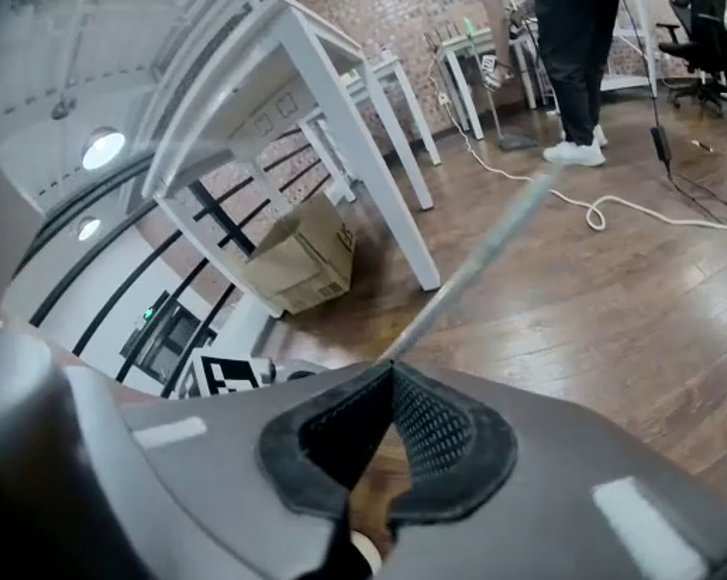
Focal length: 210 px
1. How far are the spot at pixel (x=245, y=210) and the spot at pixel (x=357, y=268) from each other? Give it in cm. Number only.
256.6
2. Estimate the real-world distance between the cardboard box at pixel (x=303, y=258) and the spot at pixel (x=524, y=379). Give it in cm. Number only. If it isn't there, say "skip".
66.1
